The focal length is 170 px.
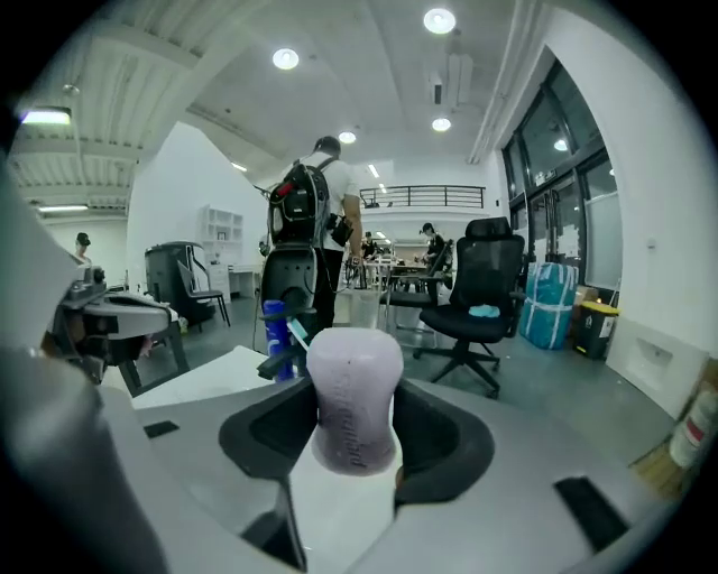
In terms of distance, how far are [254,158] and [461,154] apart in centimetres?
694.2

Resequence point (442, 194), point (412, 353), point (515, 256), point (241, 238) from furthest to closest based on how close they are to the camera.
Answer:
point (442, 194), point (241, 238), point (412, 353), point (515, 256)

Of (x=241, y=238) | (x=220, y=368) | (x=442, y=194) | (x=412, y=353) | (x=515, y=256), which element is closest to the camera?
(x=220, y=368)

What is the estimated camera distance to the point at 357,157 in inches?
196.41

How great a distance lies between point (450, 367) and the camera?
3.082ft

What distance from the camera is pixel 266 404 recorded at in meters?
0.063

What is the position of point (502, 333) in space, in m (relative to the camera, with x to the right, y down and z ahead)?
(0.703, 0.200, 0.674)

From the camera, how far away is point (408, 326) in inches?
72.61

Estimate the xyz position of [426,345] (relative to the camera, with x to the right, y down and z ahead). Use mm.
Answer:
(626, 490, 1459)

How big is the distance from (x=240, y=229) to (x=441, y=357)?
4066 millimetres

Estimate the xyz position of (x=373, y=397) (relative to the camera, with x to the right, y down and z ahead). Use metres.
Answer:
(0.007, 0.054, 0.078)

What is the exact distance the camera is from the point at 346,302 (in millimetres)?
1950

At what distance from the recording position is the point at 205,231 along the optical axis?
89.51 inches

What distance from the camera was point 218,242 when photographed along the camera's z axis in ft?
8.415

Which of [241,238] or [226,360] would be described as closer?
[226,360]

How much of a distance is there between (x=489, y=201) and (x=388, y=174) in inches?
130.36

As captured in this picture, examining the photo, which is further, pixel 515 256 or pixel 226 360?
pixel 515 256

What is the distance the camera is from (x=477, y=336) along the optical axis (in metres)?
0.715

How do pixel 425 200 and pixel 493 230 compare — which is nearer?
pixel 493 230

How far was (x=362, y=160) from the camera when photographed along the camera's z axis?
16.641 feet

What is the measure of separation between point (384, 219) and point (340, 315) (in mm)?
4268

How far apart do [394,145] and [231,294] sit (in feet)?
20.428

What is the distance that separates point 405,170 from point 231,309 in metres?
6.081
